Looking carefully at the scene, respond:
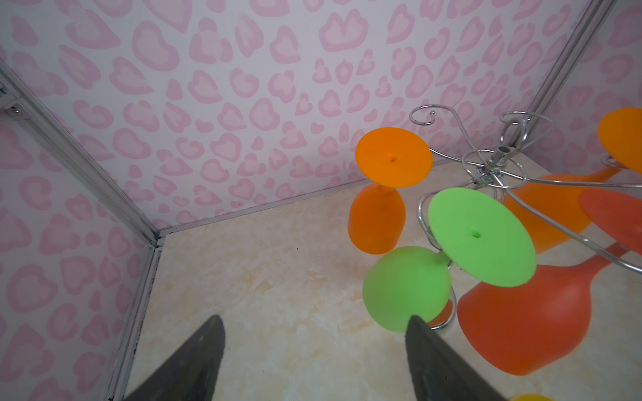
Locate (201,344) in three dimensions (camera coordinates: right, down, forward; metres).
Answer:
(-0.038, 0.046, 0.077)

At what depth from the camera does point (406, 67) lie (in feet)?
1.736

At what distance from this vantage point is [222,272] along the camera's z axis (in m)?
0.545

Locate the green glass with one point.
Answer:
(406,288)

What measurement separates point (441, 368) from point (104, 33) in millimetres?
586

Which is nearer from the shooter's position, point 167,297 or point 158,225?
point 167,297

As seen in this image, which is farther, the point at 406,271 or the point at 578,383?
the point at 578,383

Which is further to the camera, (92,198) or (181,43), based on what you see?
(92,198)

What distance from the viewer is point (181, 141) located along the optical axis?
1.713 feet

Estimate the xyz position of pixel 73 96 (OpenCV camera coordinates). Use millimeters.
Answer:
(-449, -183, 421)

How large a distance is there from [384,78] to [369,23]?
0.380ft

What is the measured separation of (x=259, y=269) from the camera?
538mm

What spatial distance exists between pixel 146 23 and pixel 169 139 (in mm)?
205

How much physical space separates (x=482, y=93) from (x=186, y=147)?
78.8 cm

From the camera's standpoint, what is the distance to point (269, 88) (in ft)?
1.616

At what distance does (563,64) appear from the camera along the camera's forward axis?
59.0 centimetres

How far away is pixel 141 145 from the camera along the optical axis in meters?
0.508

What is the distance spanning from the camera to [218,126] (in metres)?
0.519
